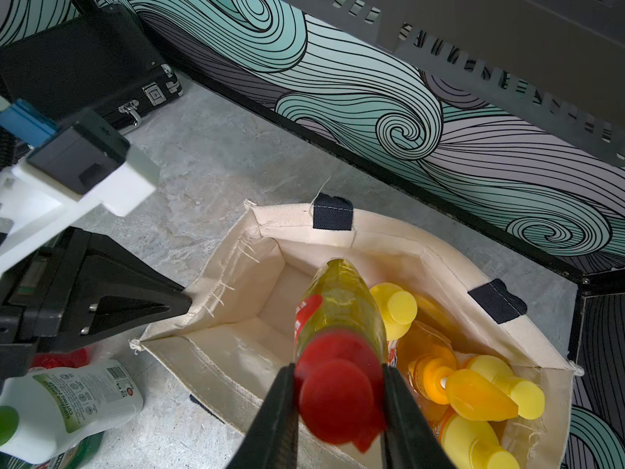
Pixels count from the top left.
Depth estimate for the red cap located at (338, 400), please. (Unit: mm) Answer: 77 mm
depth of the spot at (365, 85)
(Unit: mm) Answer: 433 mm
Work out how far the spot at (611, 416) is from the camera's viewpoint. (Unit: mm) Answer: 385 mm
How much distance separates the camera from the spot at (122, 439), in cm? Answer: 40.7 cm
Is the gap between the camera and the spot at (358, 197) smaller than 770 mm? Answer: Yes
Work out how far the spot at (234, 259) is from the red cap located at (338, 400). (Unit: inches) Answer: 8.9 in
